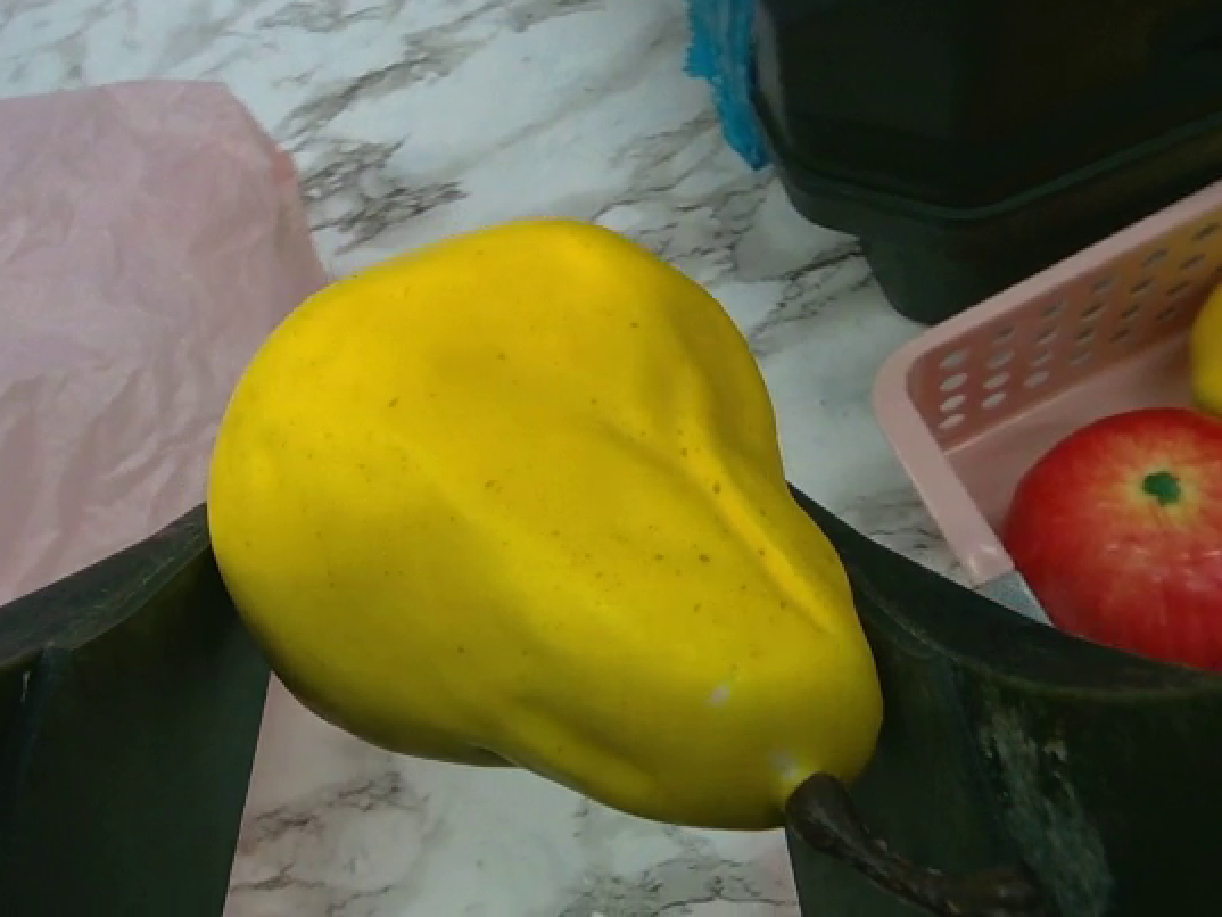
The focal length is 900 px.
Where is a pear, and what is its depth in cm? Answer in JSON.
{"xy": [526, 508], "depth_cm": 8.7}
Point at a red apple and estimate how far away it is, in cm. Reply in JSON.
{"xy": [1152, 531], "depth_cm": 21.2}
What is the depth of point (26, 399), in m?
0.27
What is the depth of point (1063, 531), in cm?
22.4
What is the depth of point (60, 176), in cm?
29.8
